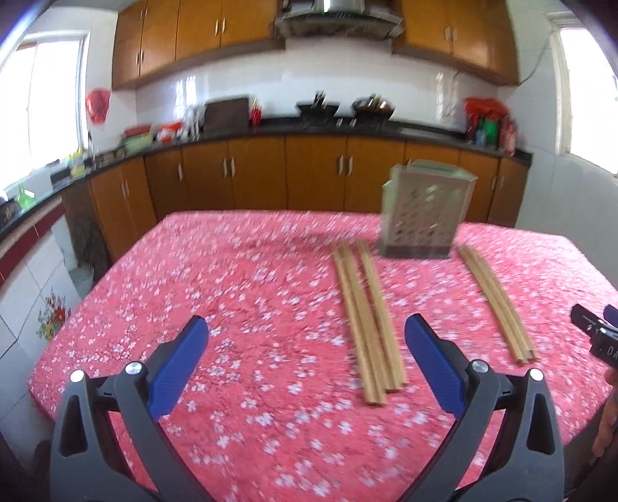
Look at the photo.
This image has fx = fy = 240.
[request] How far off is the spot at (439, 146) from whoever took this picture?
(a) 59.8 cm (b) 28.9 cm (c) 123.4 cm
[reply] c
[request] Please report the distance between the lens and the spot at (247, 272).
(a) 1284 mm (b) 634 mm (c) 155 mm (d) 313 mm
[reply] d
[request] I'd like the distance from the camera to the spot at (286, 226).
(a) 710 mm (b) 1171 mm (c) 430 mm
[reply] c
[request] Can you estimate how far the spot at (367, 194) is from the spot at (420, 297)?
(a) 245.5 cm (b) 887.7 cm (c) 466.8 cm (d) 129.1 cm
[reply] d
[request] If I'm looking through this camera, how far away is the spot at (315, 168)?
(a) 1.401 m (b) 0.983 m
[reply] a
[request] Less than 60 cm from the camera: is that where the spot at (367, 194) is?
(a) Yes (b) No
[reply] b
